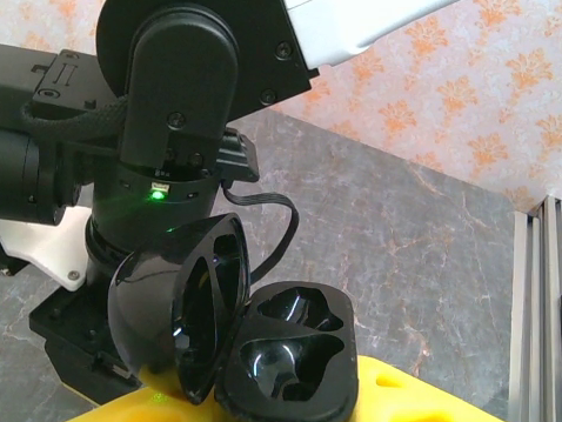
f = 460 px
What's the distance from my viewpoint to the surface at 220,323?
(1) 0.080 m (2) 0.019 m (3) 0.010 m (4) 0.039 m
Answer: 1
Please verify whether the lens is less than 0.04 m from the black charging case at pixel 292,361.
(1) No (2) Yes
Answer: 1
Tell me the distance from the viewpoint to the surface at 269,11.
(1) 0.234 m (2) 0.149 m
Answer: 2
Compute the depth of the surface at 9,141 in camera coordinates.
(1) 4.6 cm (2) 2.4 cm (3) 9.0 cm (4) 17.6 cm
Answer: 4
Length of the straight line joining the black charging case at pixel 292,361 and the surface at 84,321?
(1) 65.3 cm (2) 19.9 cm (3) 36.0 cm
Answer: 2
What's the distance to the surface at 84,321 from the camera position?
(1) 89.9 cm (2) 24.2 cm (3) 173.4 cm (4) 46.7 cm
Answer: 2
